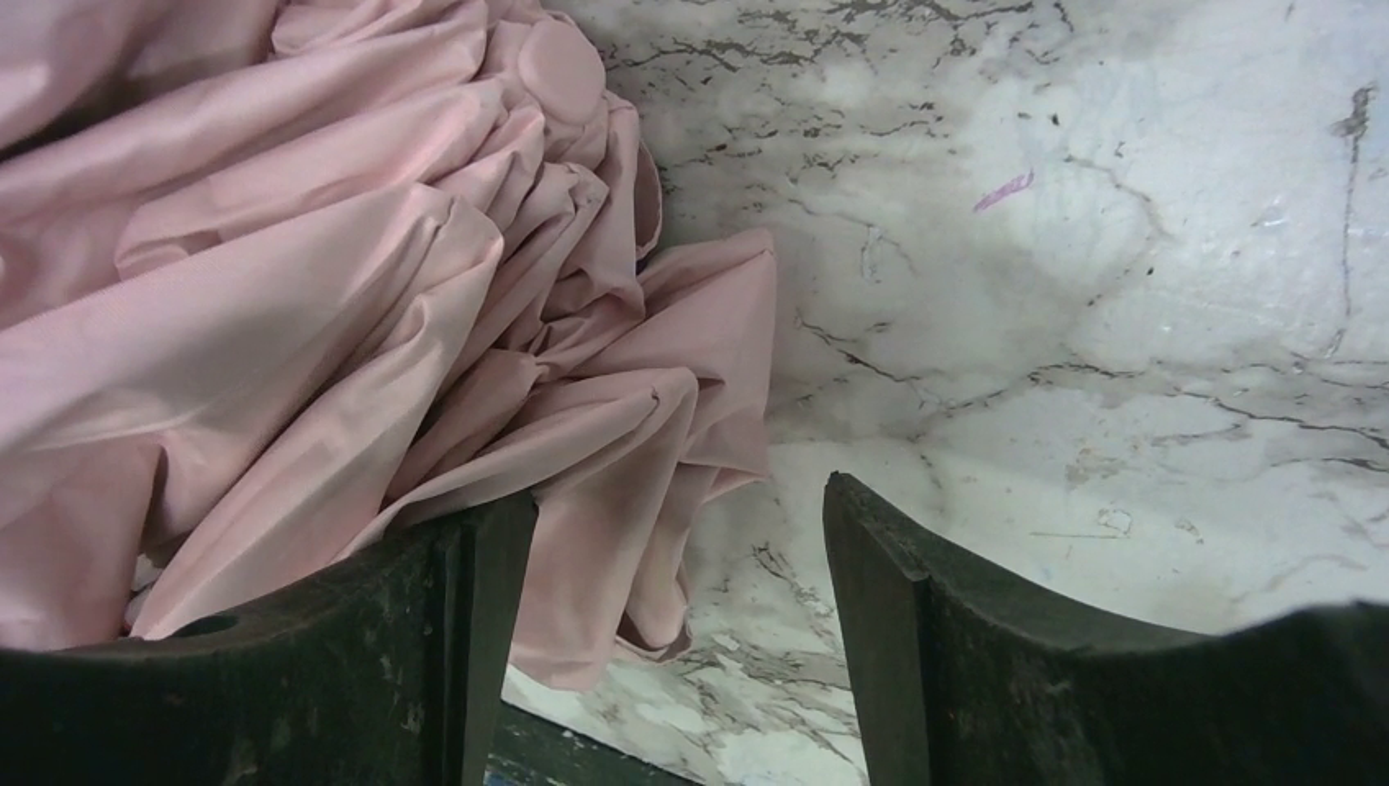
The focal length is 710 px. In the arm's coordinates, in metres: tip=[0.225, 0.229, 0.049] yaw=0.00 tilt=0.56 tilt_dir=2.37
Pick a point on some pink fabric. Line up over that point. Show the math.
Pink fabric: at (344, 336)
Where the gripper would land: (673, 487)
Offset right in the picture ≈ -0.038 m
Offset up in the picture ≈ 0.042 m
Picture right, in the arm's axes = (cos(yaw), sin(yaw)) = (cos(0.00), sin(0.00)) = (1.000, 0.000)
Picture up, in the arm's axes = (-sin(yaw), cos(yaw)) = (0.000, 1.000)
Move = offset right × picture right + offset up × picture up = -0.038 × (1.000, 0.000) + 0.042 × (0.000, 1.000) = (-0.038, 0.042) m
Target = tip + move = (0.225, 0.229) + (-0.038, 0.042) = (0.187, 0.271) m
Length of the move = √((-0.038)² + 0.042²) = 0.057 m
Lined up to begin with (within 0.02 m)? 0.057 ≥ 0.02, so no
